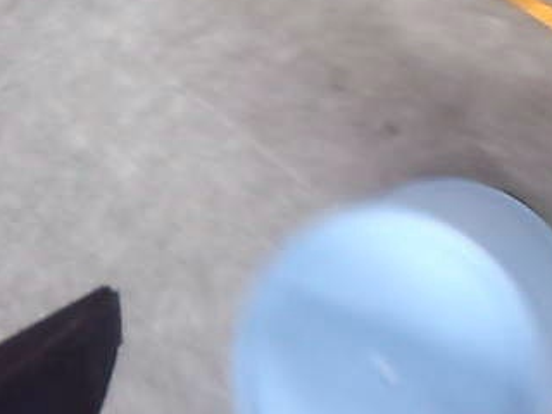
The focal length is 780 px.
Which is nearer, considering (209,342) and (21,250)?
(209,342)

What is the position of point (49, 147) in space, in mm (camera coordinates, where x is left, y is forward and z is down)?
(78, 288, -22)

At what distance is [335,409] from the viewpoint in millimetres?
142

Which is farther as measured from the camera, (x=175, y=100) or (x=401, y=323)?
(x=175, y=100)

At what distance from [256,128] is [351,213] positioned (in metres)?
0.124

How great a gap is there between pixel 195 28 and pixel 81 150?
5.8 centimetres

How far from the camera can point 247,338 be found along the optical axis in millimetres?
147

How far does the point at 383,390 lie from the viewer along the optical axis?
0.140 m

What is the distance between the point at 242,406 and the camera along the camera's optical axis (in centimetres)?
14.6

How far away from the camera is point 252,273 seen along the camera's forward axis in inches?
10.30

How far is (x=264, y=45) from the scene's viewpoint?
26.5 cm

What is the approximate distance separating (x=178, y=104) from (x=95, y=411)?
0.549 feet

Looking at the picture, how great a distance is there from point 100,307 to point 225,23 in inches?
6.64

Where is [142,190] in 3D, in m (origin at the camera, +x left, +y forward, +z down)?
(0.045, 0.276, -0.006)

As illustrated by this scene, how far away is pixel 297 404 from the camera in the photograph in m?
0.144

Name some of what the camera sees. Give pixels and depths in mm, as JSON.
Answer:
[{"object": "cup", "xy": [414, 356], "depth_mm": 139}]

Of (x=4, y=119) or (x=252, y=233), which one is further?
(x=4, y=119)

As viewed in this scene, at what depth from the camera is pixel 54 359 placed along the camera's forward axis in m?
0.107
